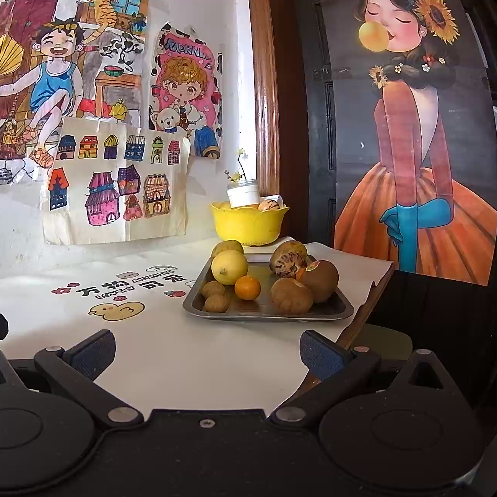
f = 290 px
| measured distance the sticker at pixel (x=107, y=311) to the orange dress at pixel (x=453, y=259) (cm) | 97.8 |
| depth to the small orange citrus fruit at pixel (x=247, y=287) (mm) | 377 |
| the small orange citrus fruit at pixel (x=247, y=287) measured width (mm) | 34 |
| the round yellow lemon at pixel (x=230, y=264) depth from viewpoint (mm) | 424 |
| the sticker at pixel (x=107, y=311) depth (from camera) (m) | 0.346 |
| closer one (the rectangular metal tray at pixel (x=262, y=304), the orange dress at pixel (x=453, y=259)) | rectangular metal tray |
